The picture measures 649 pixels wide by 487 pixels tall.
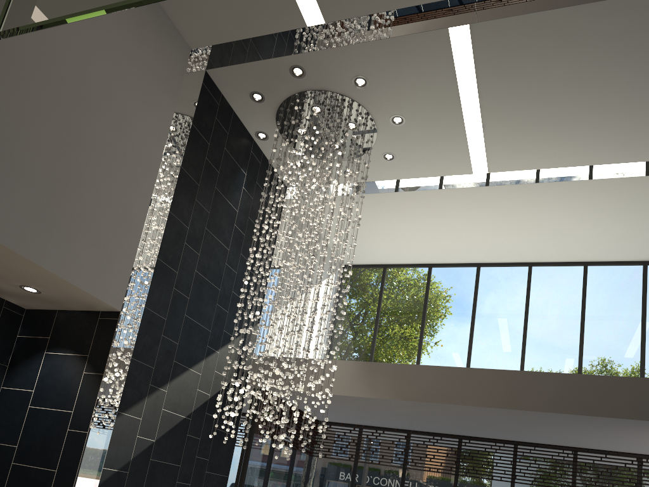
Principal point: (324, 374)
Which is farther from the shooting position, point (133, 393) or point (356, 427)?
point (356, 427)

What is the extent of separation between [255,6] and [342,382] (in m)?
4.41

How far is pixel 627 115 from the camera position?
5.98m

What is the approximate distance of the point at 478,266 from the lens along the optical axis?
9767 millimetres

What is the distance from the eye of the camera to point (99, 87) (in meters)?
4.93

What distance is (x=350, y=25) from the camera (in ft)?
17.9

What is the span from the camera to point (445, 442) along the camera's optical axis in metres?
9.12

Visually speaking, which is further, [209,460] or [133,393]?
[209,460]

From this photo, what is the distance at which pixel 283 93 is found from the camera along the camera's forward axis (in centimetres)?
652

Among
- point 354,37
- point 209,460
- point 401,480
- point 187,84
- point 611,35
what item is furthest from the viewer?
point 401,480

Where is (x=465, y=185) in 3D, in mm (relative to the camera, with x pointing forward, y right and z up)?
(7660, 1977, 2653)

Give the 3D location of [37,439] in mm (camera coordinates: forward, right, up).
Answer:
(5262, -2767, -618)

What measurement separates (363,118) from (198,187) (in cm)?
219

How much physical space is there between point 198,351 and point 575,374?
451 cm

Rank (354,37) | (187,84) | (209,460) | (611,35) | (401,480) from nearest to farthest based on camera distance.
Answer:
(611,35) → (354,37) → (187,84) → (209,460) → (401,480)

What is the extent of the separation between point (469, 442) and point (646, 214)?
13.6ft

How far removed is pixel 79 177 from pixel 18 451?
2.65 m

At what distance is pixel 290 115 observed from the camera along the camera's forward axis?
685 centimetres

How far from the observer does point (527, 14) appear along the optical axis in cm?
504

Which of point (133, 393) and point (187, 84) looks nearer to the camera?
point (133, 393)

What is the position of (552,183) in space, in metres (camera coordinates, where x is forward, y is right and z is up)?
(7.31, 3.05, 2.56)

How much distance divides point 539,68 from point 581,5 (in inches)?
29.2

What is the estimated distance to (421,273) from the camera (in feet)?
33.3
